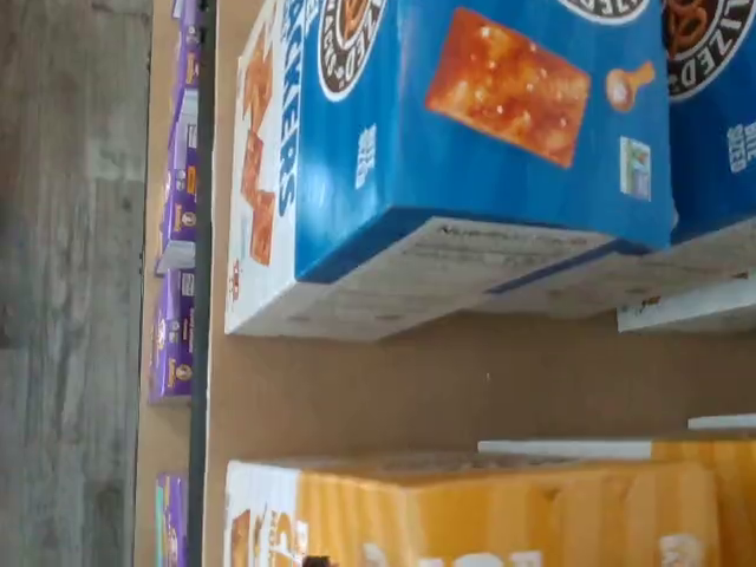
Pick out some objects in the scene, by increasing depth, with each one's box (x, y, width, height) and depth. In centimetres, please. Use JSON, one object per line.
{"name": "yellow cracker box", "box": [223, 455, 498, 112], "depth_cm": 12.6}
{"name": "blue cracker box", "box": [226, 0, 447, 340], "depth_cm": 14.4}
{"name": "blue cracker box", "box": [481, 0, 275, 317], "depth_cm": 22.3}
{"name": "purple box", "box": [149, 271, 45, 132], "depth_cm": 76.1}
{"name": "purple box", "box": [155, 474, 33, 93], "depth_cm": 78.8}
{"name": "blue cracker box", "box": [156, 97, 42, 178], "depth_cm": 79.1}
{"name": "purple box", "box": [172, 0, 29, 113], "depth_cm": 83.3}

